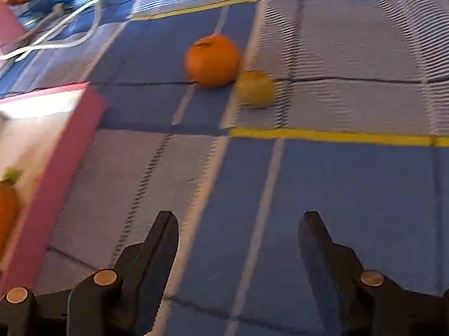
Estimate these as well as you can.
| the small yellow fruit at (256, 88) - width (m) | 0.025 |
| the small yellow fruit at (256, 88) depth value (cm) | 19.3 |
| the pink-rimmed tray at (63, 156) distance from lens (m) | 0.201 |
